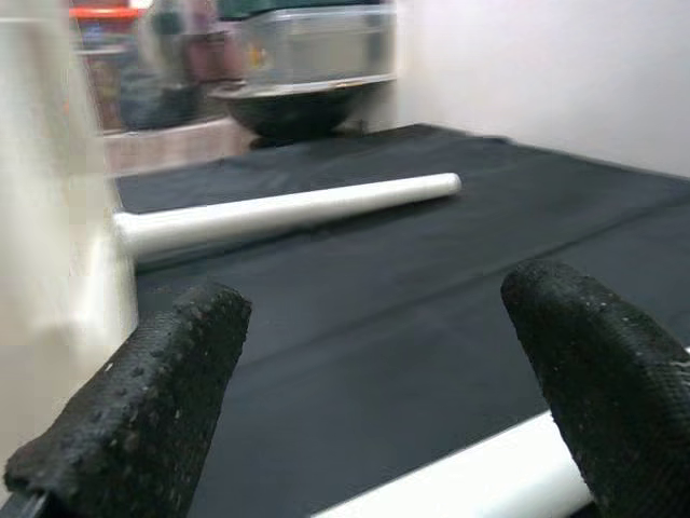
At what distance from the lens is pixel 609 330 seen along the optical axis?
0.07 meters

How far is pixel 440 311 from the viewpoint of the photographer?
32.4cm

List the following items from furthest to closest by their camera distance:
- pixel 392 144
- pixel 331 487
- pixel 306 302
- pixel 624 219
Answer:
1. pixel 392 144
2. pixel 624 219
3. pixel 306 302
4. pixel 331 487

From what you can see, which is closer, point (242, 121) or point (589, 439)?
point (589, 439)

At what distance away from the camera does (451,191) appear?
1.774ft

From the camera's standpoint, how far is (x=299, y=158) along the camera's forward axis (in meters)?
0.79

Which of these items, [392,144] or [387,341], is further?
[392,144]

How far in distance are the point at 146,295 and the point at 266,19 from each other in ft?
2.44

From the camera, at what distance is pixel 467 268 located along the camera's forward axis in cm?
38.4

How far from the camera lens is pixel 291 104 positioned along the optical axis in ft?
2.98

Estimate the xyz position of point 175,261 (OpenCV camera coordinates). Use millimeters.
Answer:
(-167, 4, 416)

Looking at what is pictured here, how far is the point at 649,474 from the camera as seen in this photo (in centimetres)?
6.1

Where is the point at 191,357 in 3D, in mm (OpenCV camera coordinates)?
(-26, 16, 71)

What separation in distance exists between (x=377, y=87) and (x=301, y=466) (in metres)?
1.01

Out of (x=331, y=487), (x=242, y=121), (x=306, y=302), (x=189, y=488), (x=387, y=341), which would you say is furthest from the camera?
(x=242, y=121)

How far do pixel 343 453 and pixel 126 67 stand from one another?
44.19 inches

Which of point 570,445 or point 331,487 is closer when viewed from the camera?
point 570,445

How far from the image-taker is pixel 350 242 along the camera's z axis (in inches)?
17.43

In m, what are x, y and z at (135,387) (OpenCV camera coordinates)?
(-0.030, 0.018, 0.060)

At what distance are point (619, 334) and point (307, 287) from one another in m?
0.31

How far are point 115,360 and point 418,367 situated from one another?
0.738 ft

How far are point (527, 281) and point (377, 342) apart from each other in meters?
0.21

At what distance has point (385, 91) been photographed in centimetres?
105.0
